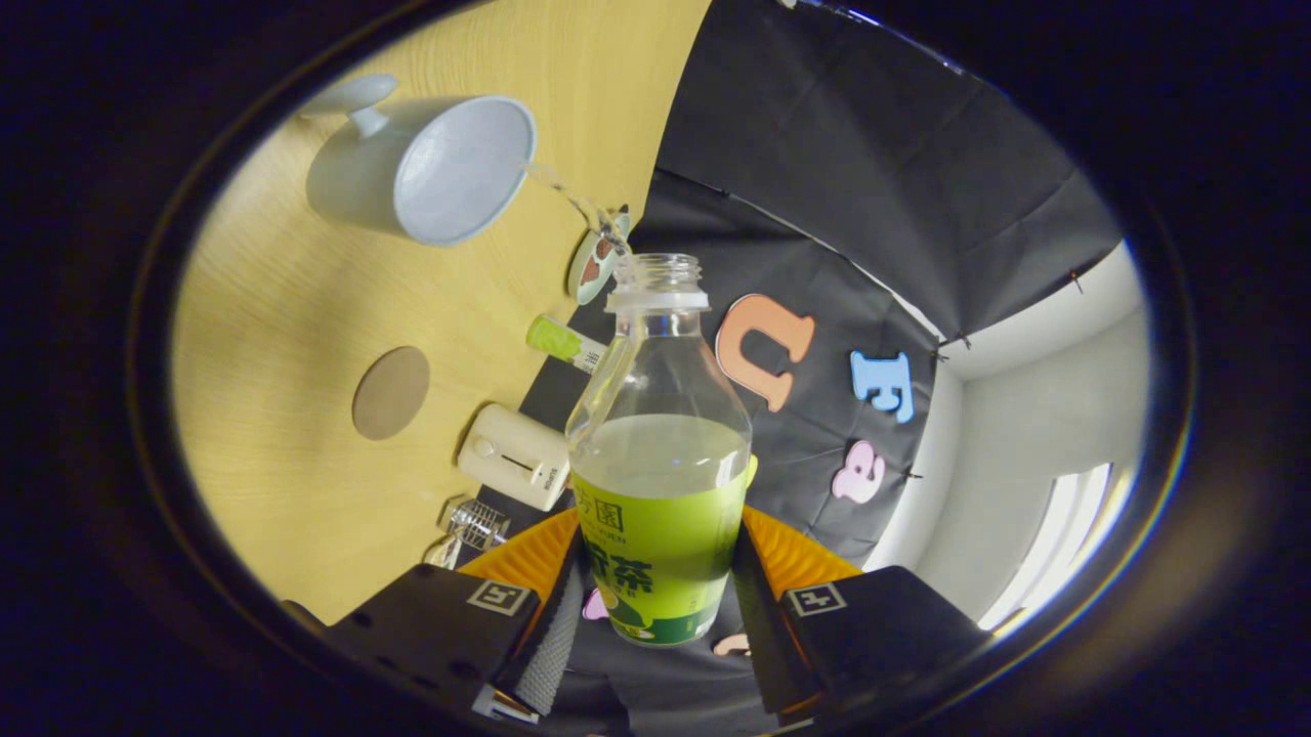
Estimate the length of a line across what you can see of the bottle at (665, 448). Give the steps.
Physical span ≈ 5.6 cm
Edge pixels: (571, 463), (750, 435)
Span in pixels = √((750 − 571)² + (463 − 435)²) = 181 px
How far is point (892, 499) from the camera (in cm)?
95.4
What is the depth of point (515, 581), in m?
0.074
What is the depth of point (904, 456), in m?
0.978
